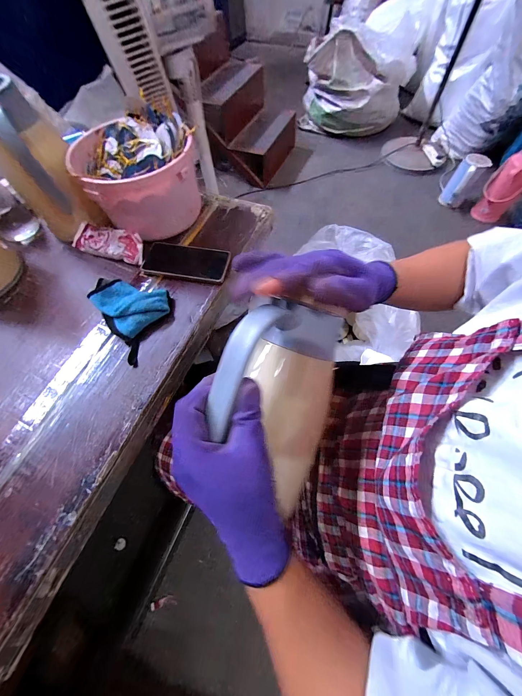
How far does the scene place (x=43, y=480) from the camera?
337 millimetres

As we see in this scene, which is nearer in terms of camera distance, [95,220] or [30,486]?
[30,486]

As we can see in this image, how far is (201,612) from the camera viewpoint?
2.650ft

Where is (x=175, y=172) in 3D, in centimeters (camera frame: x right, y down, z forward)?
(-15.0, -30.8, 43.7)

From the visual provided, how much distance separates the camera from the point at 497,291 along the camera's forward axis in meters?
0.270

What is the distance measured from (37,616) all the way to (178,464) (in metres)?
0.336

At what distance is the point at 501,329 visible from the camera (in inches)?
7.97

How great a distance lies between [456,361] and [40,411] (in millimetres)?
538

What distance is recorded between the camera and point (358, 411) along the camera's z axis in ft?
1.025

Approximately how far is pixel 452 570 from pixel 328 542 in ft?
0.579

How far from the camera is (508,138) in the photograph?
5.118 ft

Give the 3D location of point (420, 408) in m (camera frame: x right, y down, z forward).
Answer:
(0.138, 0.052, 0.216)

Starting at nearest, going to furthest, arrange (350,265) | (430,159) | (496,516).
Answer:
(496,516)
(350,265)
(430,159)

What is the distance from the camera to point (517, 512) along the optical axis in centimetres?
12.8

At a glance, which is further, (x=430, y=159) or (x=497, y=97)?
(x=430, y=159)

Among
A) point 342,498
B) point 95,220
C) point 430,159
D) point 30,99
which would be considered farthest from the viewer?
point 430,159

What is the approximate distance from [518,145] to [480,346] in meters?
2.024

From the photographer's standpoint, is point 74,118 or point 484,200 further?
point 74,118

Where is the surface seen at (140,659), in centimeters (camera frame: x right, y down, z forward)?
(-38.3, 98.6, 79.1)

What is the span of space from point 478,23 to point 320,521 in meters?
2.594

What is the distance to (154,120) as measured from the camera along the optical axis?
0.456m

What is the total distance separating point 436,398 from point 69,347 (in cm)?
52.3

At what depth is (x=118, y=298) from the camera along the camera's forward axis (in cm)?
44.4
